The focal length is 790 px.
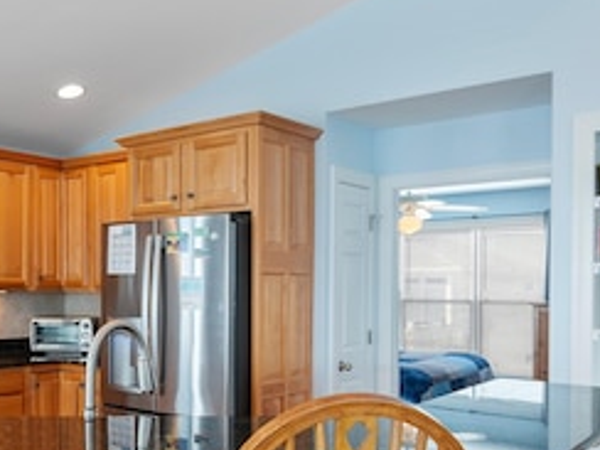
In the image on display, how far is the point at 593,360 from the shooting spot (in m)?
3.82

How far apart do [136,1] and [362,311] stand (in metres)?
2.23

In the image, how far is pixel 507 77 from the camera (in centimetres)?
409

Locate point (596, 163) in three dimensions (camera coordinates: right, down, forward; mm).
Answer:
(1250, -251, 3902)

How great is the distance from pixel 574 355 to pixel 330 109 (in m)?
1.74

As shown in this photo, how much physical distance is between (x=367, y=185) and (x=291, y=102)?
717mm

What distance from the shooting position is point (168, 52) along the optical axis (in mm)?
4390

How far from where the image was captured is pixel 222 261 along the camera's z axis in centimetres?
403

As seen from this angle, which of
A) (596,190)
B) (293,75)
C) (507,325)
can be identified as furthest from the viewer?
(507,325)

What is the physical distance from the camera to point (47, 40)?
3903 millimetres

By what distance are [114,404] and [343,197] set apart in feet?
5.79

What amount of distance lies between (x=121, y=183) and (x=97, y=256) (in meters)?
0.51

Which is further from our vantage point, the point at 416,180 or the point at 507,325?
the point at 507,325

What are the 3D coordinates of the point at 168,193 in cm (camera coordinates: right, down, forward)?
(-74, -18, 438)

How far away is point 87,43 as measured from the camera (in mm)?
4037

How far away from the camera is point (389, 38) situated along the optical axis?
4.38 m

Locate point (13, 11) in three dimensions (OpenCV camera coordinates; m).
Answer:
(-1.32, -1.00, 3.55)

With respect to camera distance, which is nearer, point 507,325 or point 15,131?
point 15,131

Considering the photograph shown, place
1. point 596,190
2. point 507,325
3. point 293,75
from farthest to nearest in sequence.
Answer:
point 507,325 > point 293,75 > point 596,190

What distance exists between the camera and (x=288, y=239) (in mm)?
4335

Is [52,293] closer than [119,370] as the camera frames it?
No

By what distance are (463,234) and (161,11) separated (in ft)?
20.7

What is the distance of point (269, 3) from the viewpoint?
13.6ft
